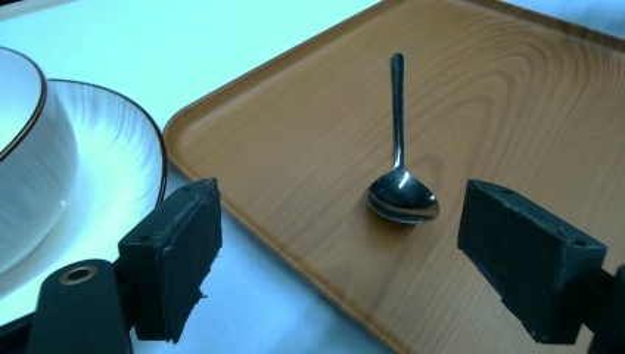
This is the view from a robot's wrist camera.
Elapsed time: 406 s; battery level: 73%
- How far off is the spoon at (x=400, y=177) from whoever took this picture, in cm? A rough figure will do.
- 17 centimeters.
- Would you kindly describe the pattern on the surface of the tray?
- The tray has a brown wood-grain pattern with curving lines.
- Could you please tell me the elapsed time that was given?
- The elapsed time given is 406 s.
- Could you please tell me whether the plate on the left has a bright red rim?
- The plate's rim is actually dark, not bright red.
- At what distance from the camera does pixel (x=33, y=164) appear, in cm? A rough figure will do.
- It's roughly 11 centimeters from the lens.
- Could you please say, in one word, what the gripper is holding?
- Nothing
